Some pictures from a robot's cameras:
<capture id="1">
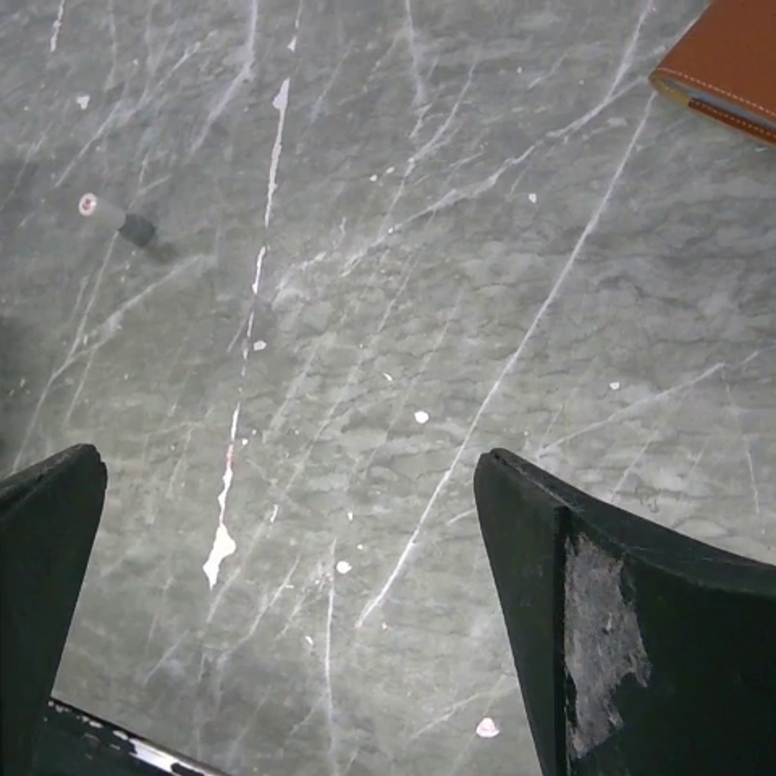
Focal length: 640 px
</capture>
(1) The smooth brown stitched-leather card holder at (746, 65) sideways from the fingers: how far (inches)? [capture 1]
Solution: right: 7.8 in
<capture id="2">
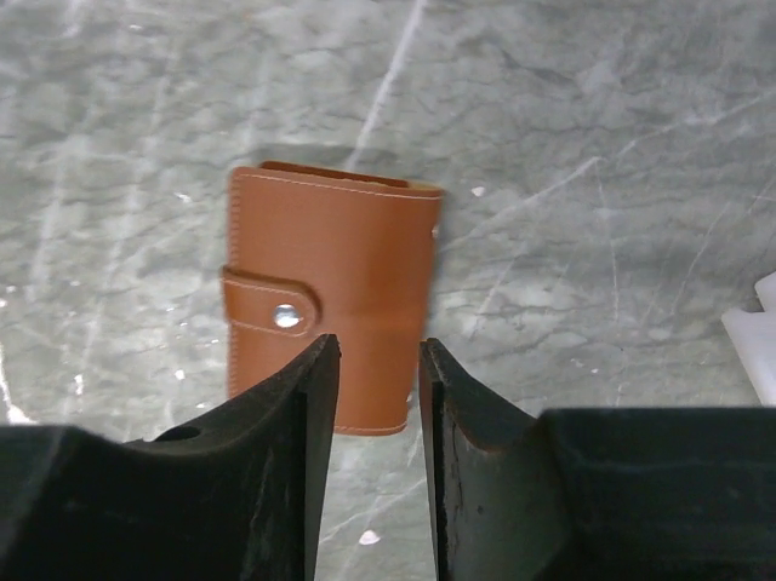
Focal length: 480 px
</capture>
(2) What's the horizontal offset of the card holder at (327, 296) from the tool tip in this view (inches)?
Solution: left: 0.9 in
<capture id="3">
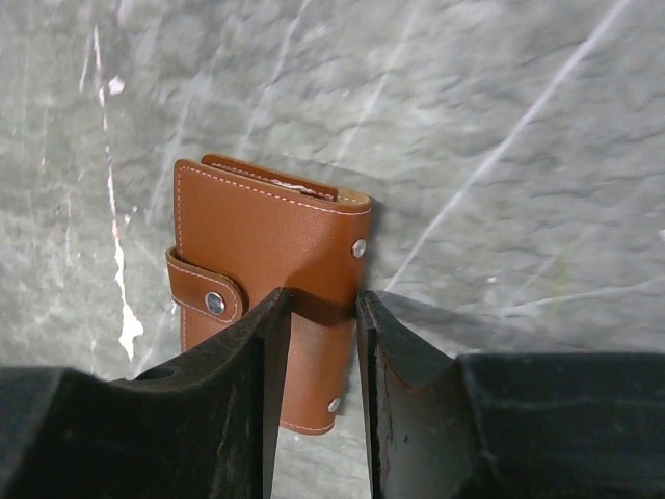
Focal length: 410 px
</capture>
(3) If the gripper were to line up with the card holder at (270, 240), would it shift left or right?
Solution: left
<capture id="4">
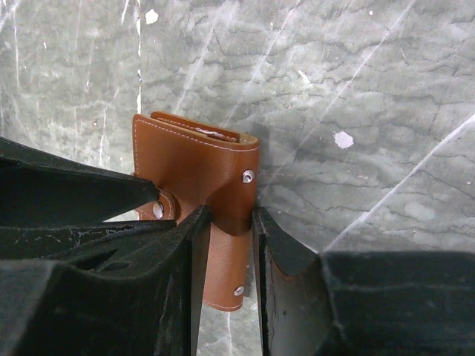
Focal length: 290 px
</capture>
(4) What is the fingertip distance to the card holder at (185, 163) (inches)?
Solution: 1.4 in
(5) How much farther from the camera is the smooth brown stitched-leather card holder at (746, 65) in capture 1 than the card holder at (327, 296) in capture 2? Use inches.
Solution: 4.2 in
